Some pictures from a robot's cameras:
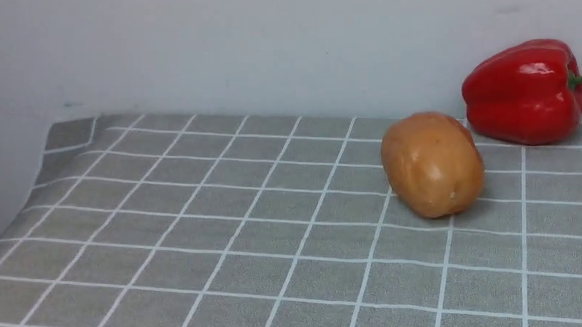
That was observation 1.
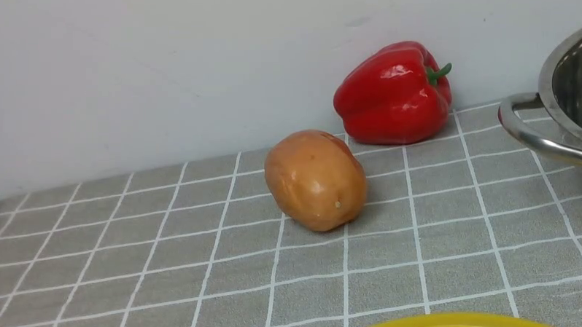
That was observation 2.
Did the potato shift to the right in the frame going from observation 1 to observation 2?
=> No
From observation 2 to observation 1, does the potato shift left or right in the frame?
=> Right
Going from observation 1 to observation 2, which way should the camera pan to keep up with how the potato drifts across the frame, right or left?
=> Left
